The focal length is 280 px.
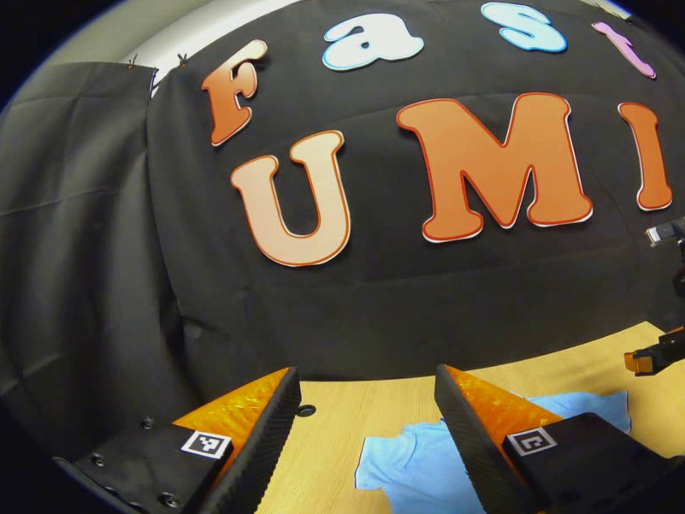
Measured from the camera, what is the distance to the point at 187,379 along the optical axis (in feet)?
2.01

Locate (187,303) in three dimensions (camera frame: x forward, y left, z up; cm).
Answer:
(65.9, 42.8, -13.9)

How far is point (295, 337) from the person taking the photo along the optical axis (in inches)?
25.49

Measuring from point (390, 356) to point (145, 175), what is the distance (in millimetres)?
893

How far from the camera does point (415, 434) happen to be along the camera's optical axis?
40.2 centimetres

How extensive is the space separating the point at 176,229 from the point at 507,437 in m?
0.79

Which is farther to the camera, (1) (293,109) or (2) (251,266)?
(2) (251,266)

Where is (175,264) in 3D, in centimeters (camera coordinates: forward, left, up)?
(65.3, 45.9, -2.0)

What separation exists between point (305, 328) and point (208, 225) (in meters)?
0.40

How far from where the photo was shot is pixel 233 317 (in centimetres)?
67.2

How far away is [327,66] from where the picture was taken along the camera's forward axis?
0.47 m

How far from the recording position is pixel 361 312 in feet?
1.94

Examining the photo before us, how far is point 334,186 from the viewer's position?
1.773ft

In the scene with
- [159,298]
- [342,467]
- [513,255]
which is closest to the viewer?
[342,467]

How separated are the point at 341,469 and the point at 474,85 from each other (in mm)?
862

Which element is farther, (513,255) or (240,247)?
(240,247)

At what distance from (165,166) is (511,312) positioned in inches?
39.04

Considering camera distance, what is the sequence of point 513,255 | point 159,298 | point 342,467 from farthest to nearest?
point 159,298 > point 513,255 > point 342,467

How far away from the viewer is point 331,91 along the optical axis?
49.2cm

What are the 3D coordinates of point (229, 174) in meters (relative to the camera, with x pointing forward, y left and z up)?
(0.628, 0.289, 0.236)

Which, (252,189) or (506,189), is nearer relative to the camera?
(506,189)

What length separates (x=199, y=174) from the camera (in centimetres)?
65.2

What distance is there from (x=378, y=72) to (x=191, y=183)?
22.28 inches
